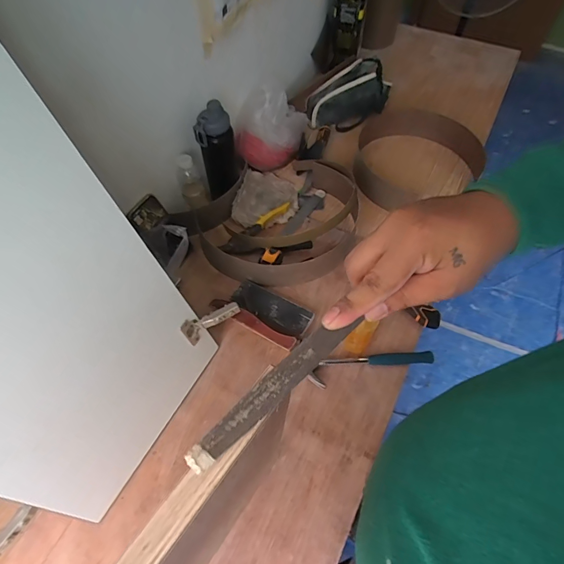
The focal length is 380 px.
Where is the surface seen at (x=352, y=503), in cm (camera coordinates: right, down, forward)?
(11.6, 36.3, 62.3)

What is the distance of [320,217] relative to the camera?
97.9 centimetres

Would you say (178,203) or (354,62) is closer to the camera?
(178,203)

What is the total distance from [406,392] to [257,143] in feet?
3.201

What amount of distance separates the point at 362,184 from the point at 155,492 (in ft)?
2.726

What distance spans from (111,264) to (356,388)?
0.477 m

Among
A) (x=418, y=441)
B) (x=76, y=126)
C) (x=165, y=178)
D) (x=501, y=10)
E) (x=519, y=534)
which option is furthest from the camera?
(x=501, y=10)

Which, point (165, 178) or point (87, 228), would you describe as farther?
point (165, 178)

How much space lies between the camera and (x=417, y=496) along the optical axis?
269 millimetres

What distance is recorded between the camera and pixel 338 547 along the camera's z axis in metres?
0.590

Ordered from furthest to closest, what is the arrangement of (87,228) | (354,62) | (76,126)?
(354,62) → (76,126) → (87,228)

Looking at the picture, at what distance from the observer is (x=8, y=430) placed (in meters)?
0.466

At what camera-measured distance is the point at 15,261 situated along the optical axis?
18.44 inches

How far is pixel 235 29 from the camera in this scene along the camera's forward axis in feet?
2.650

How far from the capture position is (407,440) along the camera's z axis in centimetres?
32.5

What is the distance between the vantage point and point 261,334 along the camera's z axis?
0.745 m

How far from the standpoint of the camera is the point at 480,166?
1.065m

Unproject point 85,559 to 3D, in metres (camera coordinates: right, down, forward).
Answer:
(-0.305, 0.430, 0.589)

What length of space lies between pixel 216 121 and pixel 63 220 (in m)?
0.433

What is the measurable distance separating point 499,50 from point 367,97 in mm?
581

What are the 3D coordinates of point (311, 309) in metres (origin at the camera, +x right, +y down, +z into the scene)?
(0.064, 0.058, 0.817)

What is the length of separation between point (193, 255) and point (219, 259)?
0.105 metres

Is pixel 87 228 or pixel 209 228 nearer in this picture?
pixel 87 228
